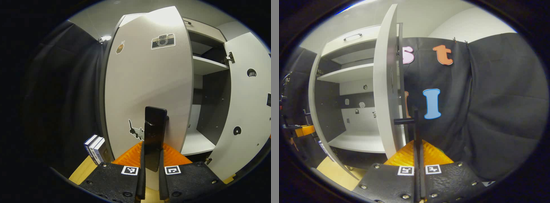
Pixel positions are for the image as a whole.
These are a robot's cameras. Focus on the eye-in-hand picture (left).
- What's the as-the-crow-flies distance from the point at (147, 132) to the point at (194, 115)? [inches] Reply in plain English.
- The Euclidean distance from the point at (147, 132) to the point at (194, 115) measures 18.2 inches.
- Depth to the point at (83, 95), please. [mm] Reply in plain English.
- The point at (83, 95) sits 700 millimetres from the camera.
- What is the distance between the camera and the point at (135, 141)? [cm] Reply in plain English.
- The point at (135, 141) appears at a camera distance of 15.3 centimetres.
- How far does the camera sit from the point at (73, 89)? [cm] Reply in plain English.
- The z-distance from the camera to the point at (73, 89) is 62.4 centimetres.
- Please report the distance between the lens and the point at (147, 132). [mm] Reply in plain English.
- Along the camera's viewing axis, the point at (147, 132) is 103 millimetres out.
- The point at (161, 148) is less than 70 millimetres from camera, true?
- no
